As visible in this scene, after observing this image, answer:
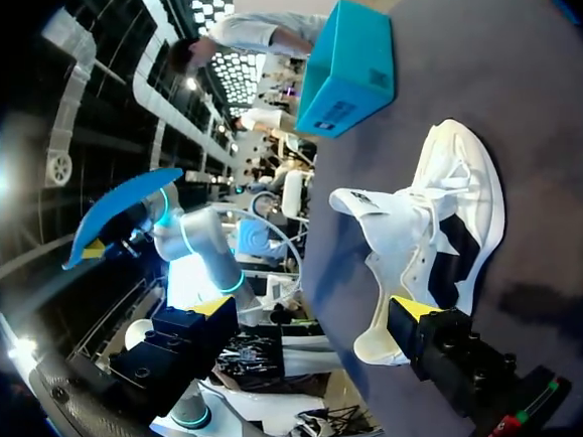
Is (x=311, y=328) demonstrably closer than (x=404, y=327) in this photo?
No

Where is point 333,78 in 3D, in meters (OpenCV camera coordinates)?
(0.071, -0.260, 0.323)

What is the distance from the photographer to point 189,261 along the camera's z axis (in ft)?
5.943

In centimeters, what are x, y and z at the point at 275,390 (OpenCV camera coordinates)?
(-30.2, 241.4, 226.9)

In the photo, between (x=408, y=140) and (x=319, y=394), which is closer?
(x=408, y=140)

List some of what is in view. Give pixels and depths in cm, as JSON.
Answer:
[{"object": "shoe", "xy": [435, 232], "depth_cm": 14.6}]

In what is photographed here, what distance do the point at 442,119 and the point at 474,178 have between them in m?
0.147

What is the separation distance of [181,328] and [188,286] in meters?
2.022

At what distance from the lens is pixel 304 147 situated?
2.407m

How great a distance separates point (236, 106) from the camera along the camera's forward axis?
674.9cm

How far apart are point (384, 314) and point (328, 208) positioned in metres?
0.515

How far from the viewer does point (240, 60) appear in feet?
17.217

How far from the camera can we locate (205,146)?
23.144ft

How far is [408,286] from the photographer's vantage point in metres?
0.146

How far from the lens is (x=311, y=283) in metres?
0.817

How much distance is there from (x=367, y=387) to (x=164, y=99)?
23.080 ft

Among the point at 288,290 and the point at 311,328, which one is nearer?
the point at 311,328

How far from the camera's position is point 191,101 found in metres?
5.867
